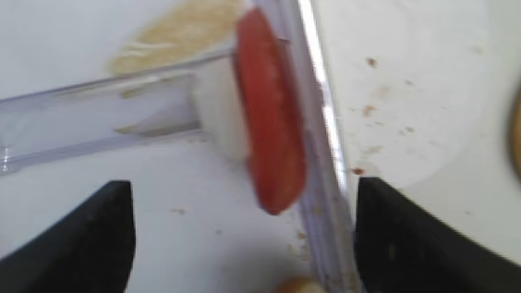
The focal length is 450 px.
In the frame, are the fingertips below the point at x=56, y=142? yes
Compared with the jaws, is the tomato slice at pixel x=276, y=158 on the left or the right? right
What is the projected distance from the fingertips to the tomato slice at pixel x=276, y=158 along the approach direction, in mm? 52
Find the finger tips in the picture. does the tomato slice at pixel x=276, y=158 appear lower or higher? higher
